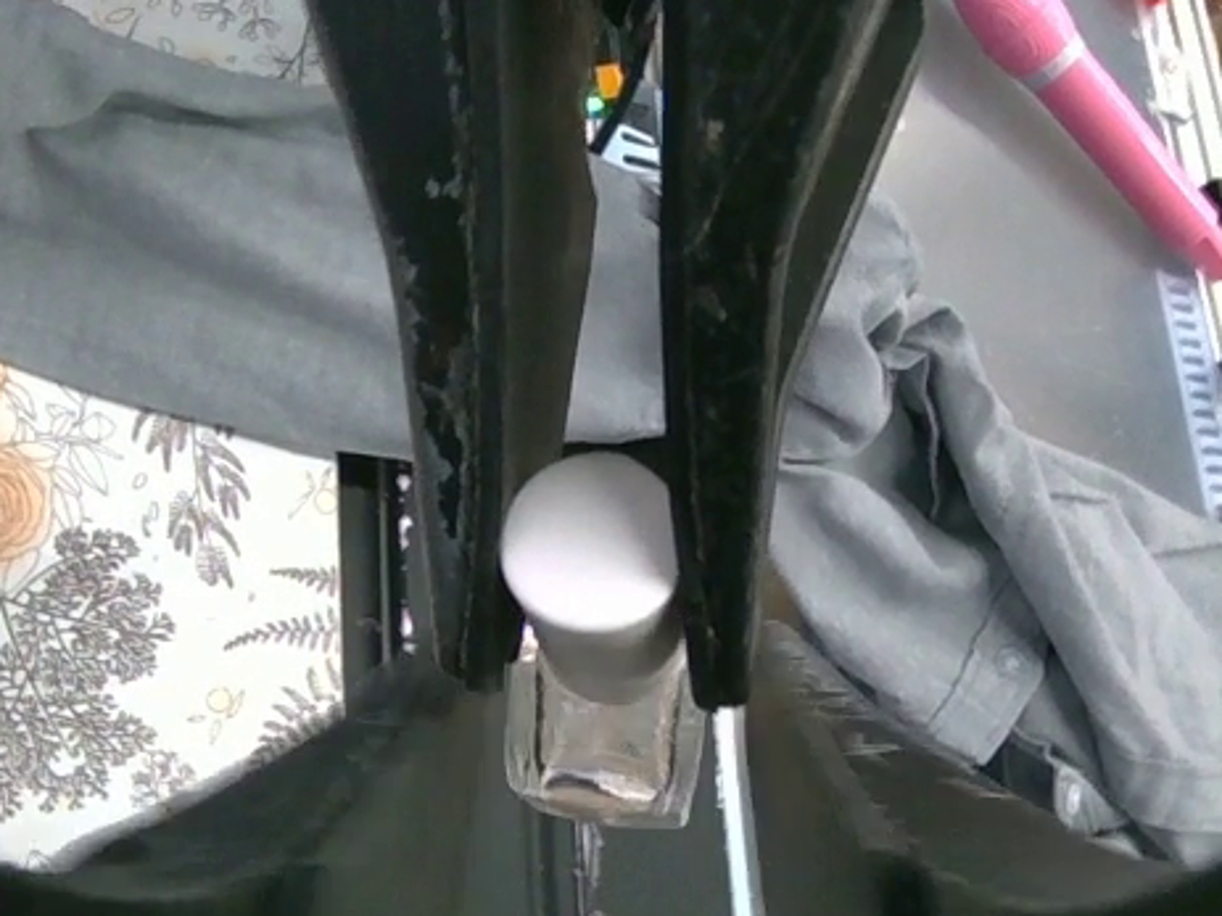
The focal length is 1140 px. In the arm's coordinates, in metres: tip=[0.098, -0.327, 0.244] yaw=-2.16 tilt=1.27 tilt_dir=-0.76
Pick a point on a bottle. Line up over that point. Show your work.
Bottle: at (605, 743)
Spot straight below the gripper: (246, 800)
Offset right in the image: about -0.013 m, after correcting for the viewing angle (in raw pixels, the point is right of the landing spot)
Offset up in the image: about -0.017 m, after correcting for the viewing angle (in raw pixels, the point is above the landing spot)
Image right, in the arm's axes = (cos(yaw), sin(yaw)) = (cos(-2.16), sin(-2.16)) = (-0.556, -0.831)
Image up, in the arm's axes = (-sin(yaw), cos(yaw)) = (0.831, -0.556)
Move = offset right * image right + offset up * image up = -0.013 * (-0.556, -0.831) + (-0.017) * (0.831, -0.556) = (-0.007, 0.020) m
New position = tip + move = (0.098, -0.327) + (-0.007, 0.020) = (0.091, -0.307) m
Length of the move = sqrt((-0.007)^2 + 0.020^2) = 0.021 m
Lined up before the move (within 0.02 m)? 0.021 >= 0.02, so no
